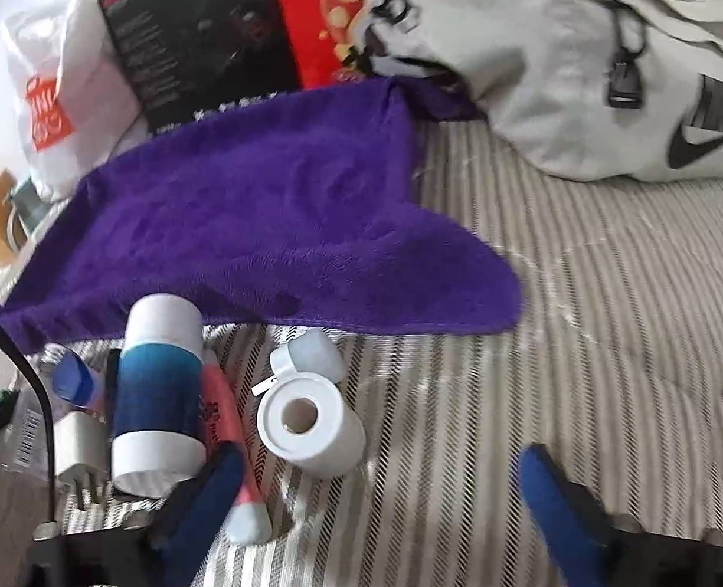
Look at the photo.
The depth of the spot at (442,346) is 5.6 in.
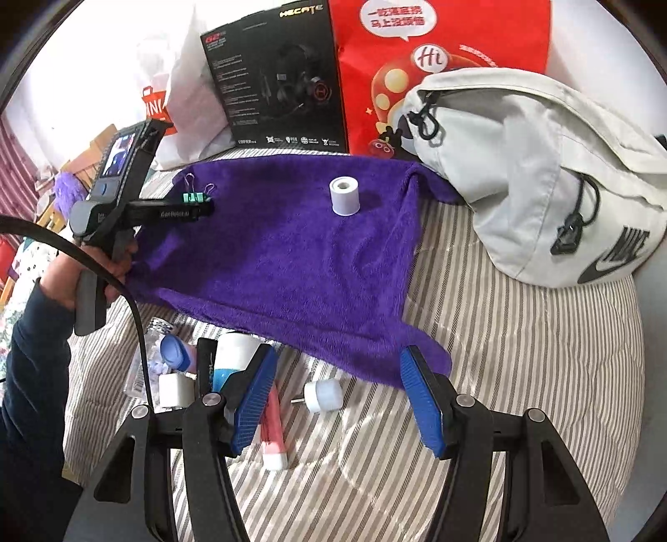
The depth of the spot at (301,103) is 11.1 in.
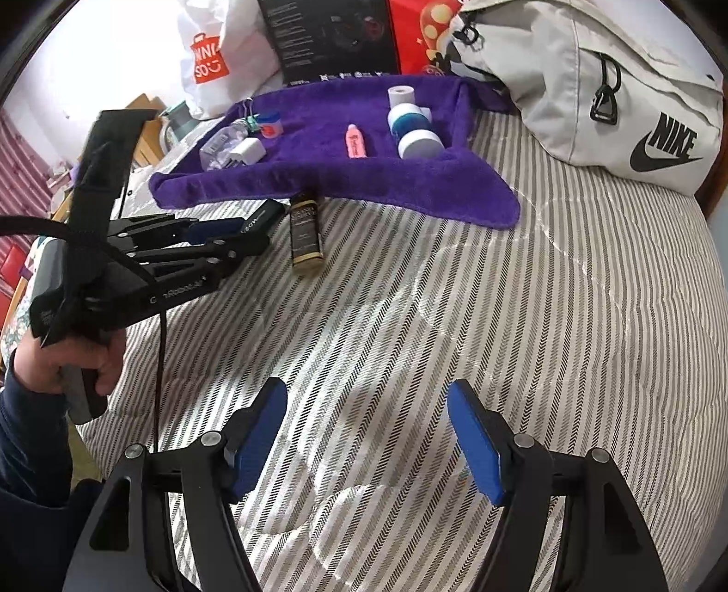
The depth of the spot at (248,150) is 10.2 in.
